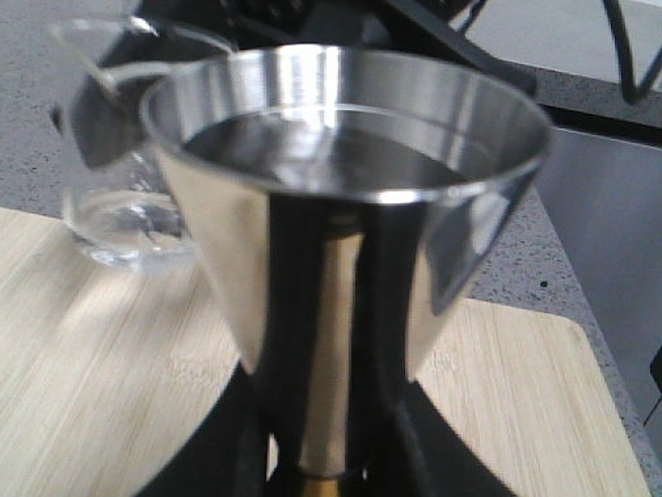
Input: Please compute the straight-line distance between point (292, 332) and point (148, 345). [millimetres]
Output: 163
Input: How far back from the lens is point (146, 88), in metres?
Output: 0.178
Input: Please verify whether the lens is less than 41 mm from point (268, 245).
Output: Nope.
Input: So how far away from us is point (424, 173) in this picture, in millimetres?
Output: 97
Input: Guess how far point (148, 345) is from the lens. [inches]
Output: 8.8
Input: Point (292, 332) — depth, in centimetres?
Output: 7.3
